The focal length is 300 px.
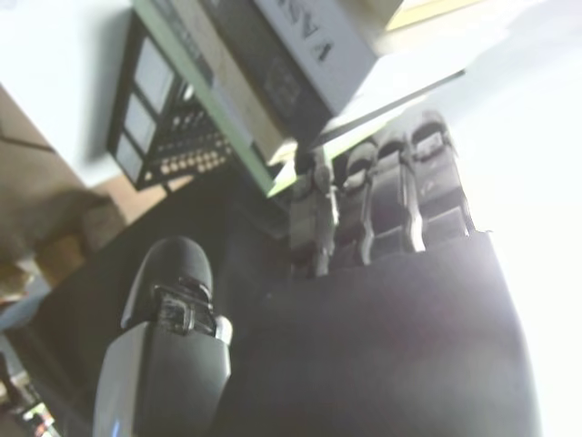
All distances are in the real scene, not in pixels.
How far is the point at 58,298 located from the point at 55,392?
278 mm

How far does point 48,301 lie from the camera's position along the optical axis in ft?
3.08

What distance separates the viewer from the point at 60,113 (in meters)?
0.36

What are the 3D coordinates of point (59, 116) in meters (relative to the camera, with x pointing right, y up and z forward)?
(-0.308, 0.142, 0.360)

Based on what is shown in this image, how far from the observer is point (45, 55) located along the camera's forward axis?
28.2 centimetres

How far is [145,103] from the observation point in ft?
1.18

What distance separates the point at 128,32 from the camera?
321 mm

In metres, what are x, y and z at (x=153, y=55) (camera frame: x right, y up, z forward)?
(-0.170, 0.190, 0.319)

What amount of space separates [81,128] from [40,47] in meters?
0.15

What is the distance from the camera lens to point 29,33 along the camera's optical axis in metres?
0.26

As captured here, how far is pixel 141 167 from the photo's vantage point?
1.415ft

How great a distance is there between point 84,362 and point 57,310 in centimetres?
19.3

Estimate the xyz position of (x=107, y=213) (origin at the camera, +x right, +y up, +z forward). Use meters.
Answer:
(-1.341, 0.126, 1.967)

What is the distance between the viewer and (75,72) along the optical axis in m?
0.32

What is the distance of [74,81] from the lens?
331mm
